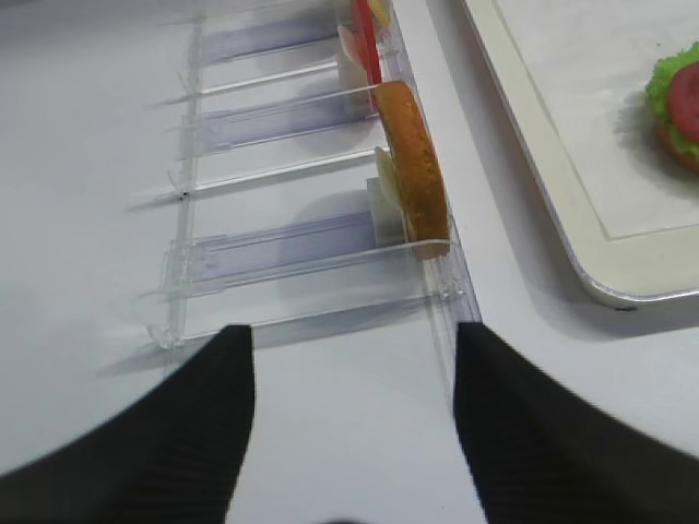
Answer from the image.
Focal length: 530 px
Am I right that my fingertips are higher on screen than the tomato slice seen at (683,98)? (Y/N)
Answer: N
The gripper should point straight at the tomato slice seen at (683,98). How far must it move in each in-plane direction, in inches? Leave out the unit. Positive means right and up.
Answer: +8, +1
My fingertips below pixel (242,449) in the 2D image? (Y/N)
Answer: N
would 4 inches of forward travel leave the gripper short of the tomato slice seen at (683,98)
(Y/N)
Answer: Y
